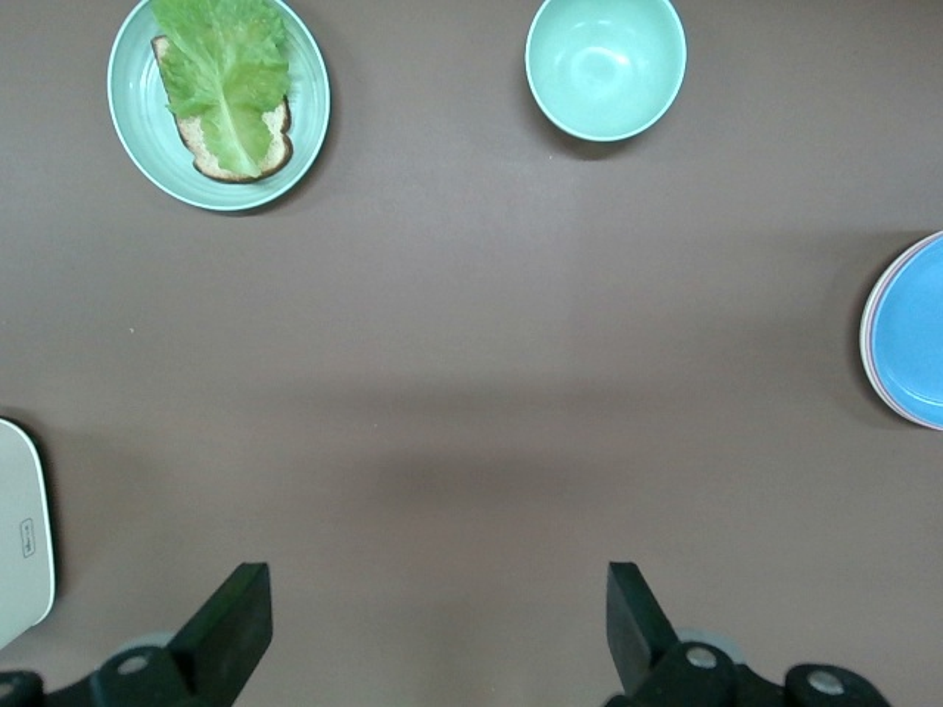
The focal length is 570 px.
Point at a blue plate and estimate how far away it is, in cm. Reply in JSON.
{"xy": [906, 332], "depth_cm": 55.1}
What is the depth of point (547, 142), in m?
0.538
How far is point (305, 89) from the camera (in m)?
0.526
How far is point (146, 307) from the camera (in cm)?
56.5
